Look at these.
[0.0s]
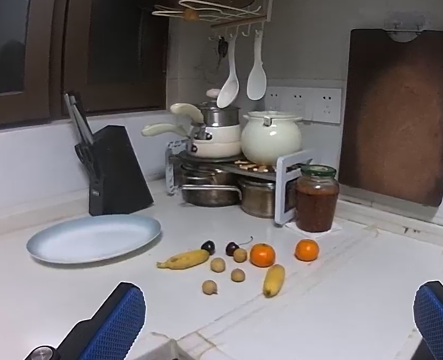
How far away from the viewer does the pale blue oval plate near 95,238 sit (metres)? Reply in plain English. The estimated depth of the pale blue oval plate near 95,238 from the camera is 0.708 m.
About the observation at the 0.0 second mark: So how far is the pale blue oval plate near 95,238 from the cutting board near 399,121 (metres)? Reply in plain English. The 3D distance between the pale blue oval plate near 95,238 and the cutting board near 399,121 comes to 0.738 m.
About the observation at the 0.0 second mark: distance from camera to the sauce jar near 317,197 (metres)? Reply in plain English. Looking through the camera, the sauce jar near 317,197 is about 0.705 m away.
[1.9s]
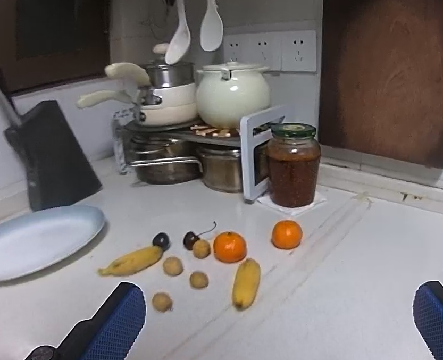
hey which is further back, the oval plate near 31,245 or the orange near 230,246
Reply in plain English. For the oval plate near 31,245 versus the orange near 230,246, the deeper object is the oval plate.
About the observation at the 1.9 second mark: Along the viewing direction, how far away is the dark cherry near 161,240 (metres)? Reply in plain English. Seen from the camera, the dark cherry near 161,240 lies at a depth of 0.500 m.
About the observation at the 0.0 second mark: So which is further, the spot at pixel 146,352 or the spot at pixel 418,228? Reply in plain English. Out of the spot at pixel 146,352 and the spot at pixel 418,228, the one further from the camera is the spot at pixel 418,228.
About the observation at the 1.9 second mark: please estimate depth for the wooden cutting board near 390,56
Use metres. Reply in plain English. The camera sees the wooden cutting board near 390,56 at a depth of 0.501 m.
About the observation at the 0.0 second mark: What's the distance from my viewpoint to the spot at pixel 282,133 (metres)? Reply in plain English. Relative to the camera, the spot at pixel 282,133 sits at a depth of 0.784 m.
